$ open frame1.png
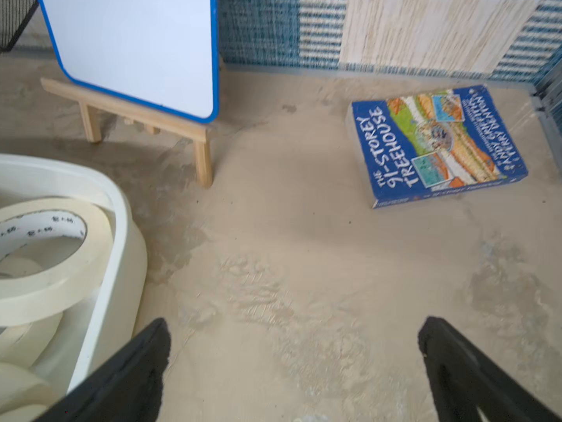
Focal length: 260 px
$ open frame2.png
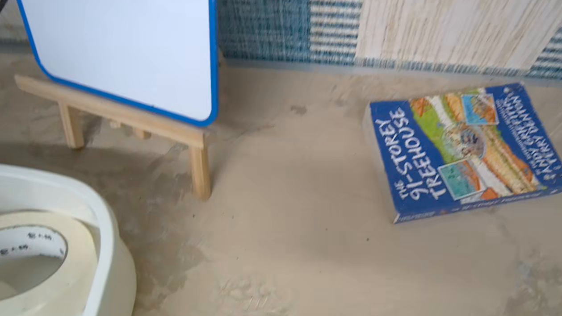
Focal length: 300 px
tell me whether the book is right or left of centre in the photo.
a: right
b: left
a
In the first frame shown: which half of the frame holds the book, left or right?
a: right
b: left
a
